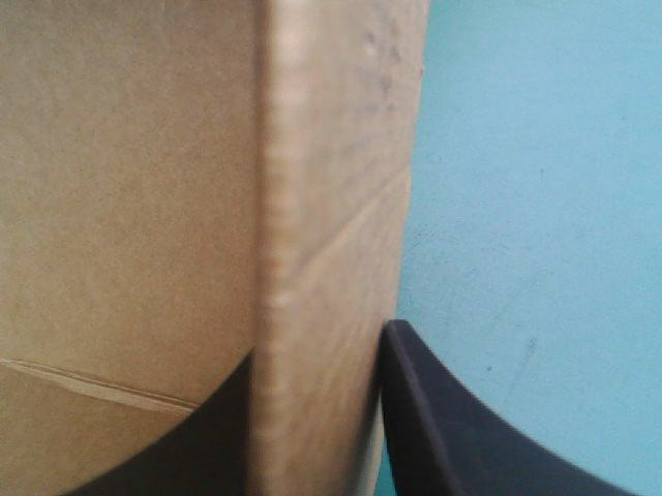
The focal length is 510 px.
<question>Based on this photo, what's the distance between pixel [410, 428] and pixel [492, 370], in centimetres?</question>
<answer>about 33.3 cm</answer>
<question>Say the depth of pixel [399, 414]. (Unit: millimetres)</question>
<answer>about 97 mm</answer>
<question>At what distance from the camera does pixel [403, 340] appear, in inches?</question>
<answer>about 4.2 in</answer>
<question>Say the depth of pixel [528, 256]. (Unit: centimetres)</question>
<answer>about 41.9 cm</answer>
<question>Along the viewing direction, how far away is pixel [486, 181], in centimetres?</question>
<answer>about 44.2 cm</answer>
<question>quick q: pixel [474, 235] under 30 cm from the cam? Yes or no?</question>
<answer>no</answer>
